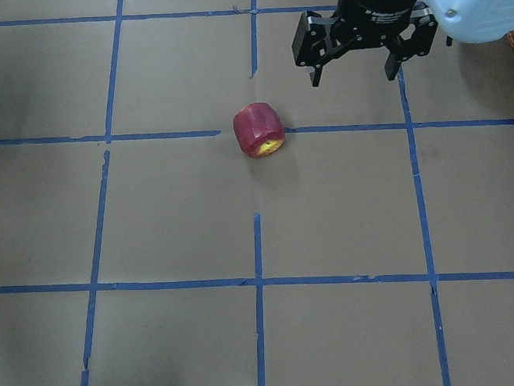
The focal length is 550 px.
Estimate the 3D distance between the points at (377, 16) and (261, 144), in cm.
34.4
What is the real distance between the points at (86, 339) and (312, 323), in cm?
31.6
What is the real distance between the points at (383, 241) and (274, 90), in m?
0.299
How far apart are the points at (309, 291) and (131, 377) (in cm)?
27.1
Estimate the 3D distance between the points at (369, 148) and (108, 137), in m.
0.423
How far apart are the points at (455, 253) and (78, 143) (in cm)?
60.8
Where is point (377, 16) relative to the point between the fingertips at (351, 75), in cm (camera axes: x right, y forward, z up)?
-0.3, -13.7, 3.9
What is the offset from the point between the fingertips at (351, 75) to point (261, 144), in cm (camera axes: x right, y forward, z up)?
-10.3, 16.9, -8.4
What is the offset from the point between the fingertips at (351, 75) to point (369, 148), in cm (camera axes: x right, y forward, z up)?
7.0, 20.9, -9.0
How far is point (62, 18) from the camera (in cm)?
99.6
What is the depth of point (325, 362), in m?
0.738
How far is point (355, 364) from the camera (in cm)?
73.4
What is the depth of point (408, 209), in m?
0.820
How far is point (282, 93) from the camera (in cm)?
91.1
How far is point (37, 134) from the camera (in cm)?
90.3
